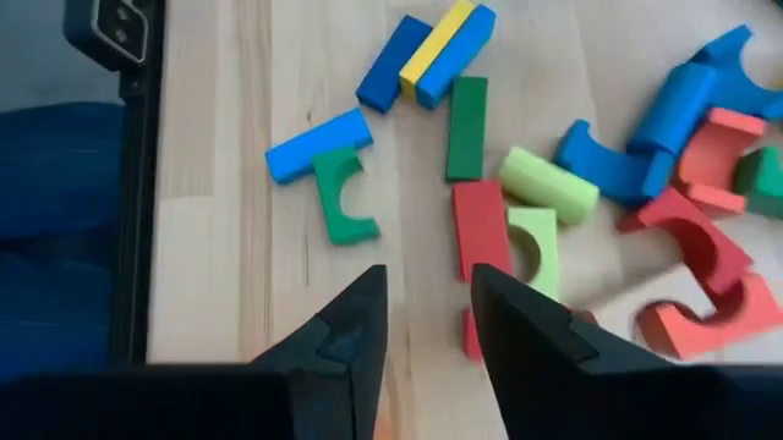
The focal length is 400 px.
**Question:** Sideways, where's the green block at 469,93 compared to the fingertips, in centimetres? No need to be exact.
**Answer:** right by 4

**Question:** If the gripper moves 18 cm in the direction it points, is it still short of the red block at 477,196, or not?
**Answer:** No

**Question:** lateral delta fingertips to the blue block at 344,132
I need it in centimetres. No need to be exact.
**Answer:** left by 4

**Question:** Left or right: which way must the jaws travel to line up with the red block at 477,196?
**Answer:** right

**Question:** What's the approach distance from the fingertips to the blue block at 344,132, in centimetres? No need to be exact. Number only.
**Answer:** 19

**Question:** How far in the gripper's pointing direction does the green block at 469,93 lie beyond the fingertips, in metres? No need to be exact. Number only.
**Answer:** 0.19

